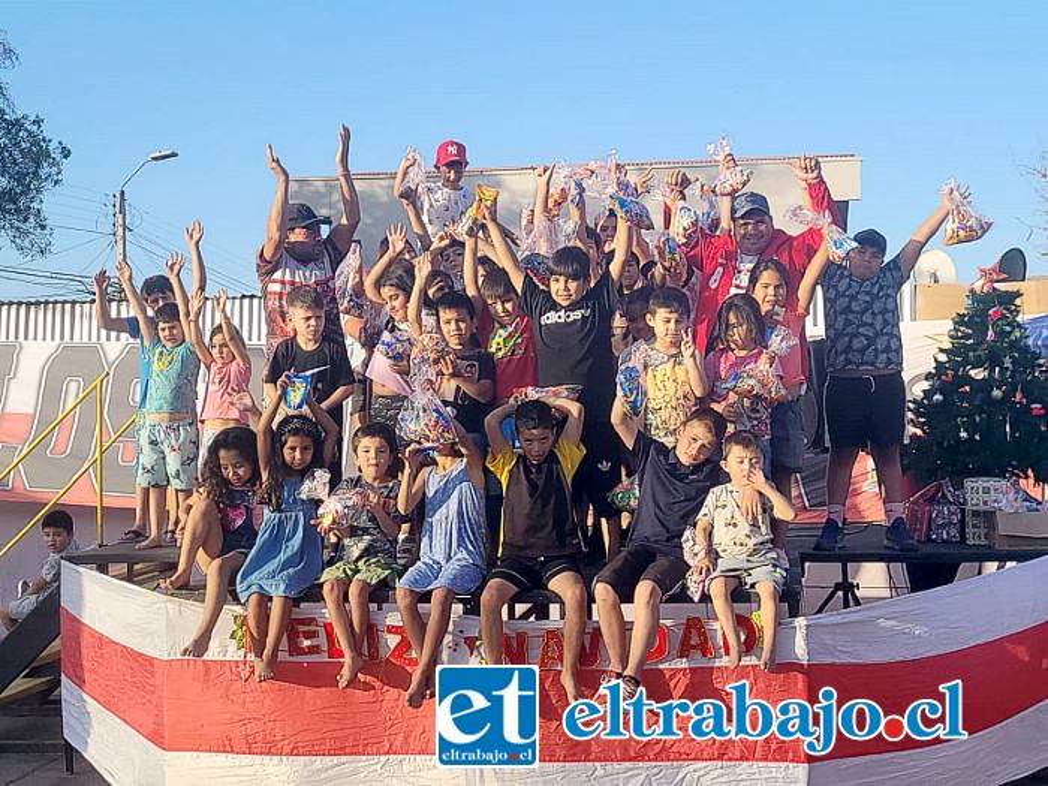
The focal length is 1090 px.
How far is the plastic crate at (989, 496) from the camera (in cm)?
649.6
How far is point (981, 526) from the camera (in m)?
6.539
